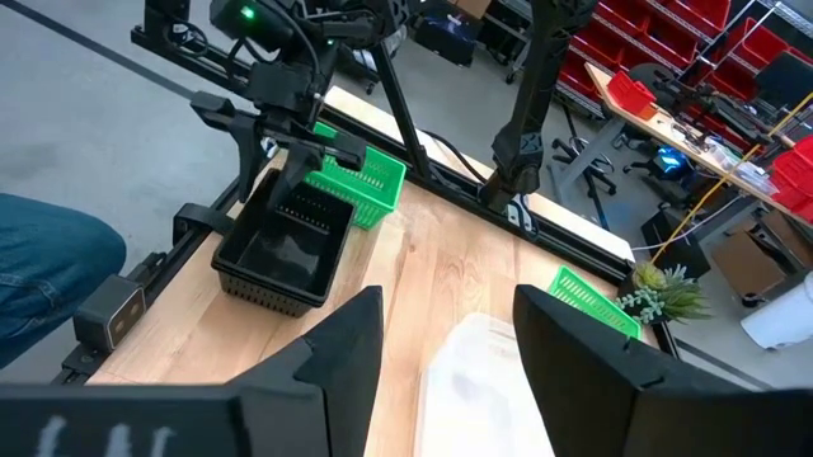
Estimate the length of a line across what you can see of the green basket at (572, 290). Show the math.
Physical span: about 13.7 cm
Edge pixels: (555, 279), (639, 324)
Span in the image = sqrt((639 - 555)^2 + (324 - 279)^2) = 95 px
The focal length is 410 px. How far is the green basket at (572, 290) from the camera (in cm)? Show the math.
Distance from the camera = focal length * physical span / span in the image = 410 * 13.7 / 95 = 59.1 cm
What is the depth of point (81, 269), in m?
0.597
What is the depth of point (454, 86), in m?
3.210
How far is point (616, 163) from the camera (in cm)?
366.5
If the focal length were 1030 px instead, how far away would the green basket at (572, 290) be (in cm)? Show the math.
Distance from the camera = focal length * physical span / span in the image = 1030 * 13.7 / 95 = 148.5 cm
